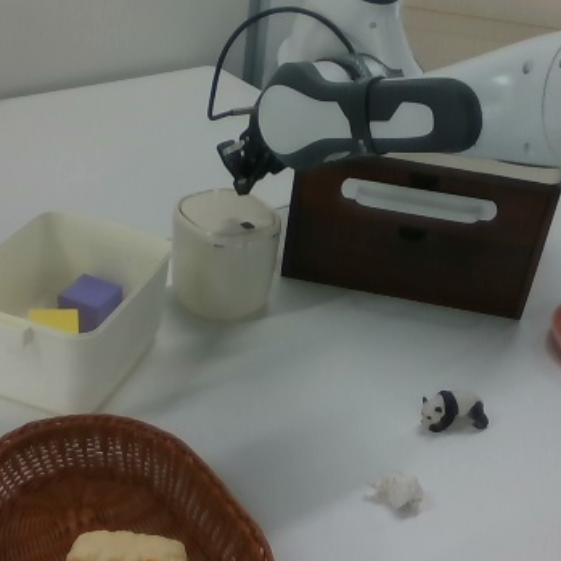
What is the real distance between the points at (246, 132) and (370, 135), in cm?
30.9
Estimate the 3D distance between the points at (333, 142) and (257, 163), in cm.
29.2
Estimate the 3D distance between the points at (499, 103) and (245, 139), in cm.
42.2
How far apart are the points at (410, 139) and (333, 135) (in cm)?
8.6
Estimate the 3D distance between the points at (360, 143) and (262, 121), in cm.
11.8
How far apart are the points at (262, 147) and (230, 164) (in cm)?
4.3
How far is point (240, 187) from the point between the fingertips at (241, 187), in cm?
1.7
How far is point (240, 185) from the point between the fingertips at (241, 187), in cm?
2.1
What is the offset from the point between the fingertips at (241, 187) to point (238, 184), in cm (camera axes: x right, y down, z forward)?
-0.4, -0.1, -2.3
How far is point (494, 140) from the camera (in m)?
0.79
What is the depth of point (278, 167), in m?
1.22
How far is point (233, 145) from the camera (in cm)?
114.9
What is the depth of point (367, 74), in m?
0.94
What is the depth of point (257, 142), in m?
1.14
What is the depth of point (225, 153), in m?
1.15
